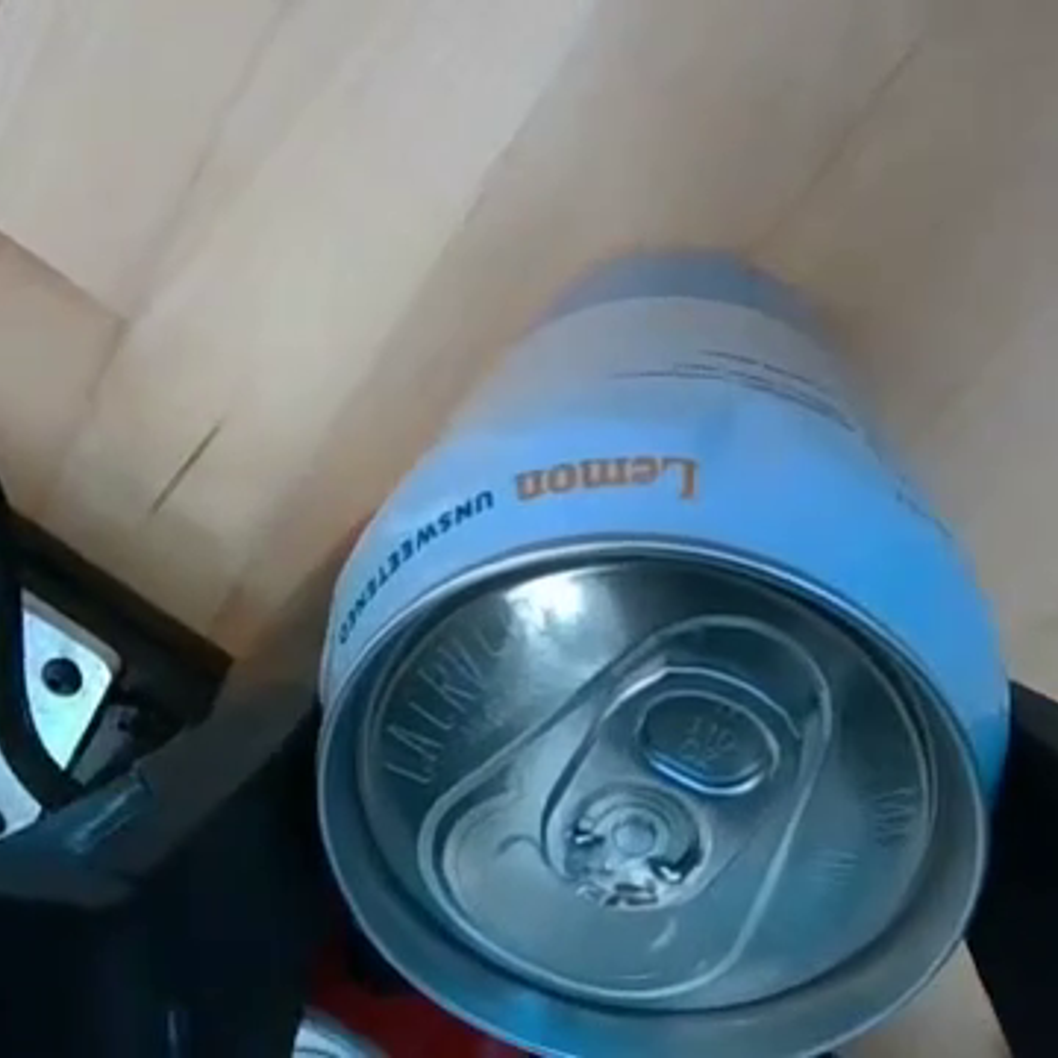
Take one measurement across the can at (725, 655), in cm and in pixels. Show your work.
Actual span ≈ 5.8 cm
Edges: (324, 655), (1000, 655)
Span in the image = 1000 - 324 = 676 px
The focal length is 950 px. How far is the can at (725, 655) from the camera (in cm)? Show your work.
Depth = focal length × actual span / span in the image = 950 × 5.8 / 676 = 8.2 cm
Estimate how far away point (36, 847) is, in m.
0.063
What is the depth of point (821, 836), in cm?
8.1
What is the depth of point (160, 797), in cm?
7.0
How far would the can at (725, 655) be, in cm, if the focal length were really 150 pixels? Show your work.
Depth = focal length × actual span / span in the image = 150 × 5.8 / 676 = 1.3 cm
